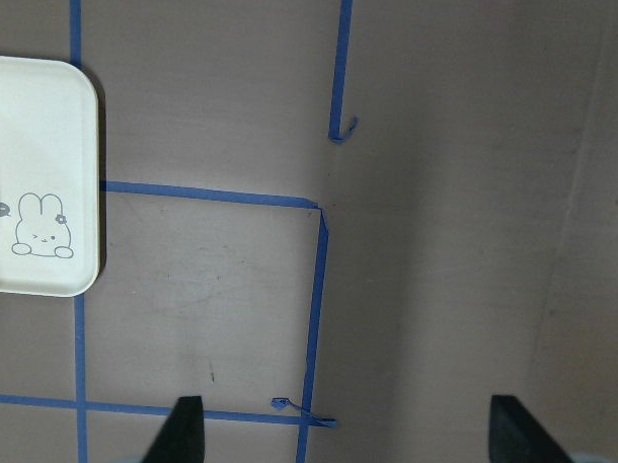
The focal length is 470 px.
Estimate the true distance between the surface at (280, 300) and the surface at (184, 386). (Unit: metres)

0.14 m.

Please report the distance between the lens and the surface at (280, 300). (Unit: metres)

0.48 m.

depth of the surface at (549, 397)
(Unit: metres)

0.51 m.

Distance of the surface at (577, 341) from camera < 1.2 m?

Yes.

Work out how far the surface at (184, 386) is from the camera's viewpoint. (Unit: metres)

0.50 m.

Depth of the surface at (248, 284) from the viewer in metres?

0.48 m.

0.84 m — is the surface at (224, 75) closer than that to the camera?

Yes.

